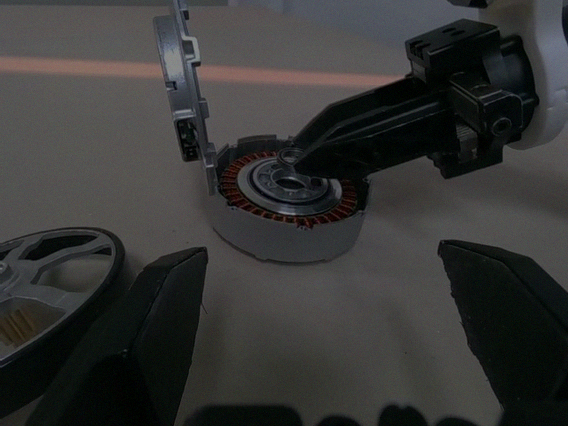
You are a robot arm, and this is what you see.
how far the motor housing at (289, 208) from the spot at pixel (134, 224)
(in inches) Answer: 3.2in
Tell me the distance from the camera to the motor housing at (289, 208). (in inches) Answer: 6.4in
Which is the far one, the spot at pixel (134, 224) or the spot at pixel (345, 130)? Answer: the spot at pixel (134, 224)
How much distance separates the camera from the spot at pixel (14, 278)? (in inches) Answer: 4.5in
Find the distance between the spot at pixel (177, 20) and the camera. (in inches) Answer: 4.6in
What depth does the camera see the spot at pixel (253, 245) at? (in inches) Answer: 6.5in
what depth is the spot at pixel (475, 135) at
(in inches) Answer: 5.6in
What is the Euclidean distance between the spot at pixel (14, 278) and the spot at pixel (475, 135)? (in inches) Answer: 6.9in
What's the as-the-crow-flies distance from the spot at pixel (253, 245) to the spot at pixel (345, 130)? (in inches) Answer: 2.6in
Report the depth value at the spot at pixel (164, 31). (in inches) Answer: 4.8in
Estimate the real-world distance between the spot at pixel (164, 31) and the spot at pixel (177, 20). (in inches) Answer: 0.3in
